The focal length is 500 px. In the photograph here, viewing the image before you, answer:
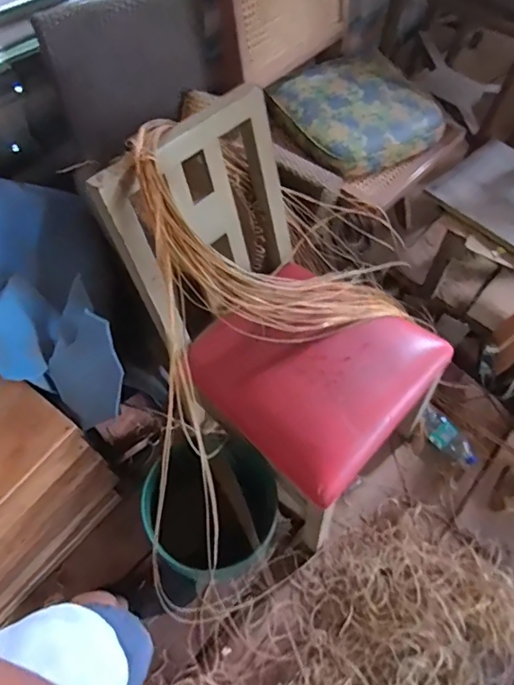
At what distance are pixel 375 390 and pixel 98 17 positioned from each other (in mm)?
1002

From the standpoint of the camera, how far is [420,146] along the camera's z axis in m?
1.385

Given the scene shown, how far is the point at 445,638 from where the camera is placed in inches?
46.37

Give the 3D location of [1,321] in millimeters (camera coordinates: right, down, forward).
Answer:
(-527, -44, 1030)

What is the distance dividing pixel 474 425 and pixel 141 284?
3.541 feet

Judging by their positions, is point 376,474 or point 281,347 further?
point 376,474

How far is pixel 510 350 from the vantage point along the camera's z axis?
1454mm

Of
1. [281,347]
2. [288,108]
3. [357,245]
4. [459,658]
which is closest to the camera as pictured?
[281,347]

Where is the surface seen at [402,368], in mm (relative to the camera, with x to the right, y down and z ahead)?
(310, 56, 1069)

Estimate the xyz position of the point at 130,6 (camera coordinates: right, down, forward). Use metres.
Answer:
(-0.278, -0.739, 1.098)

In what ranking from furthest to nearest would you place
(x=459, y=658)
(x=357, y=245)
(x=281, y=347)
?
(x=357, y=245), (x=459, y=658), (x=281, y=347)

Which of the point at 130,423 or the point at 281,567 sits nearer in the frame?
the point at 281,567

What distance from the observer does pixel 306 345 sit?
3.502 feet

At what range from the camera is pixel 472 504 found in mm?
1367

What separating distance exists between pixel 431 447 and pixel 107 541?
92.3 centimetres

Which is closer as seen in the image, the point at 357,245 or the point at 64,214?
the point at 64,214

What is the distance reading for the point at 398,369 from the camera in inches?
41.95

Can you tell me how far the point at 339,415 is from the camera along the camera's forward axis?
100.6 cm

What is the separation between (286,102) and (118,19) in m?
0.490

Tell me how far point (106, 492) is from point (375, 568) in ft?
2.249

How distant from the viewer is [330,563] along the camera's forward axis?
4.189 ft

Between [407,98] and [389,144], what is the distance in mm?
223

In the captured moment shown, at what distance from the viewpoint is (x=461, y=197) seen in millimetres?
1499
